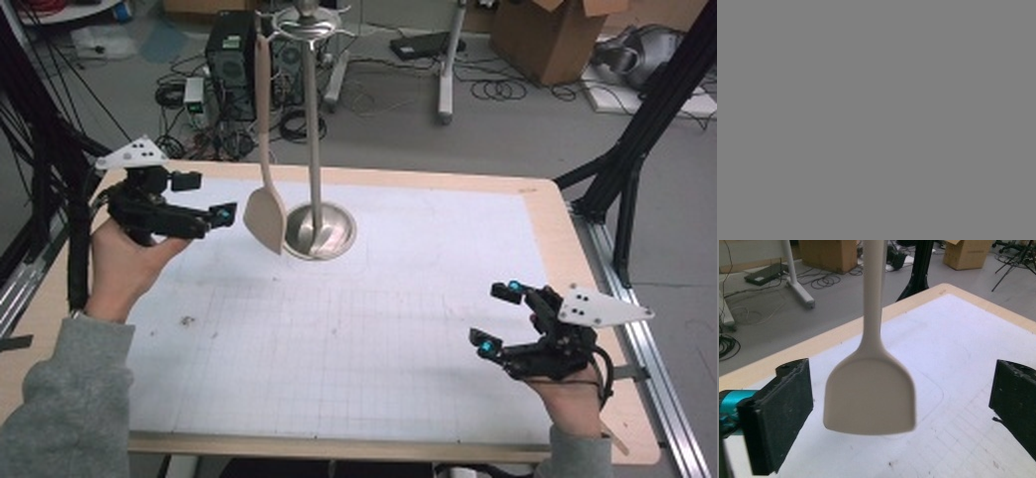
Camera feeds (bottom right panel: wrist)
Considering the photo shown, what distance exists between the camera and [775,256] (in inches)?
64.05

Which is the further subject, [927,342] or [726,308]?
[726,308]

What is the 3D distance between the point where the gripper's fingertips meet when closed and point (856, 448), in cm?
22.0

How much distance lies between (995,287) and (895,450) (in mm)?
2473

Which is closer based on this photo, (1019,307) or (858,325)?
(858,325)

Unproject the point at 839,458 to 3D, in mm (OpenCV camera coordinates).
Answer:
(-50, 131, 283)

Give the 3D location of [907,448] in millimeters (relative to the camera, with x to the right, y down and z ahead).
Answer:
(42, 125, 299)

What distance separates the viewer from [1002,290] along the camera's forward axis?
2.27 meters

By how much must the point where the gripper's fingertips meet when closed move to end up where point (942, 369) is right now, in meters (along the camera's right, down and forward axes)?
(0.115, 0.014, 0.305)

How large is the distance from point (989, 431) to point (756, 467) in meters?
0.34

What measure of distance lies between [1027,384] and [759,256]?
190.1cm

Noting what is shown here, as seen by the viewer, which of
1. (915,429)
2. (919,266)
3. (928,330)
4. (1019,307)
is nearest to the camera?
(915,429)

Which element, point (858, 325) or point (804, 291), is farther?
point (804, 291)

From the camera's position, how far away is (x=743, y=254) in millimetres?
1493

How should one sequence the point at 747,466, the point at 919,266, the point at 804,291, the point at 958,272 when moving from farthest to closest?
the point at 958,272 → the point at 804,291 → the point at 919,266 → the point at 747,466

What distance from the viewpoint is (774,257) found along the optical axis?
1.62 meters

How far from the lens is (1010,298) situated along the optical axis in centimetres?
215.5

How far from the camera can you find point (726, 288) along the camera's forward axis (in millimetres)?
1789

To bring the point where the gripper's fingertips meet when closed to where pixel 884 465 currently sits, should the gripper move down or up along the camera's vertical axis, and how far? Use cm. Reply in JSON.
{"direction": "down", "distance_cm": 13.3}

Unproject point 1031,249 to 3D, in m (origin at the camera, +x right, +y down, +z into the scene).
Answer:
(1.889, -1.344, 2.593)

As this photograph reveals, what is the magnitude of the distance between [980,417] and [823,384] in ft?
0.87

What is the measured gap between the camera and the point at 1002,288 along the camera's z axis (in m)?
2.28

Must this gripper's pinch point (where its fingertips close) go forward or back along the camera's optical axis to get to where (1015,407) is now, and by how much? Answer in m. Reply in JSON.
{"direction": "back", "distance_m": 0.028}

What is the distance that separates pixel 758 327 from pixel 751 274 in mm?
798

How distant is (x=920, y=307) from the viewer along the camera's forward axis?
1.911 ft

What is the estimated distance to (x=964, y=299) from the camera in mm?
657

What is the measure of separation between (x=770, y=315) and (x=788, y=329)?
225 millimetres
